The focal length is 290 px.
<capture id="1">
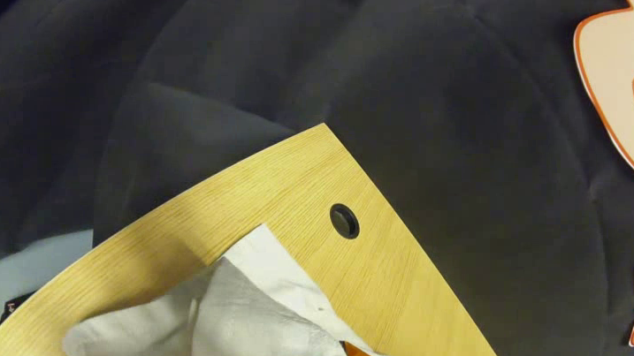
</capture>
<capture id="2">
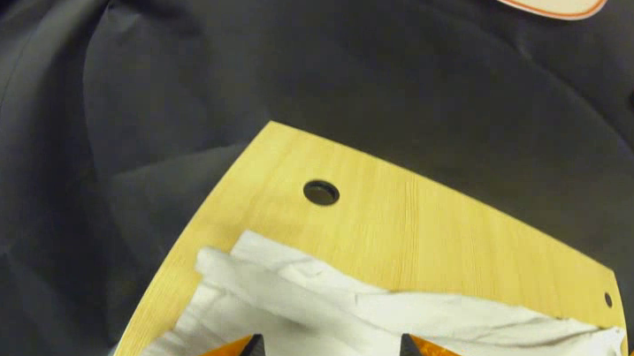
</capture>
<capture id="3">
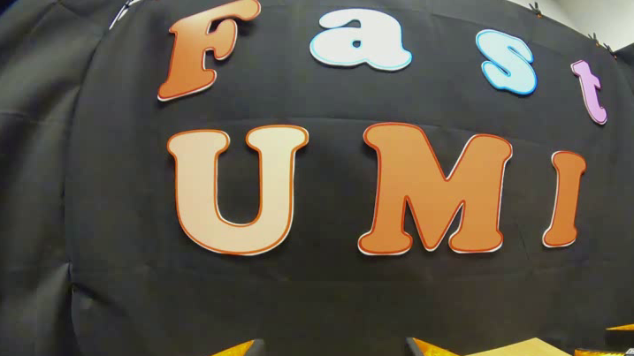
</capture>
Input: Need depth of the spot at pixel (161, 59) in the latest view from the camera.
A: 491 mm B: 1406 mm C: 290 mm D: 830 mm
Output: A
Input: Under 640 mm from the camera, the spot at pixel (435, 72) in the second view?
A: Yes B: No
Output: A
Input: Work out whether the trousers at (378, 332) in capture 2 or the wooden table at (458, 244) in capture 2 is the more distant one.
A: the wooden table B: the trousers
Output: A
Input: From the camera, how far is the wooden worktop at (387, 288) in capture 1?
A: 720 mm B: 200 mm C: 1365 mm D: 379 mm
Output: D
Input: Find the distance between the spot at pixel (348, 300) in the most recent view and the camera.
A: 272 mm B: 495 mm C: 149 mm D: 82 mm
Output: B
